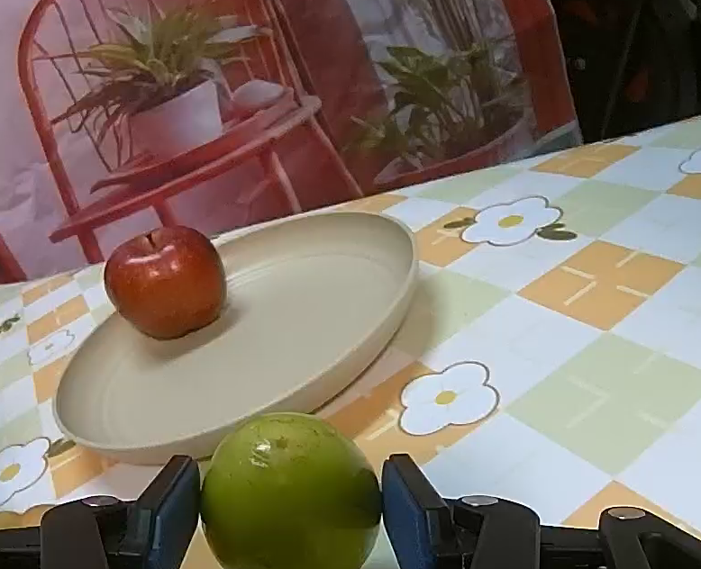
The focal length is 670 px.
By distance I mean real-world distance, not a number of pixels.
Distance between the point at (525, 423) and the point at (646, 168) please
I'd say 20.8 cm.

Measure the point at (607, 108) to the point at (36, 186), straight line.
It comes to 105.4 cm.

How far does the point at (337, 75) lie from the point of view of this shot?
The depth is 104.1 cm.

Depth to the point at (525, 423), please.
Approximately 22.1 cm.

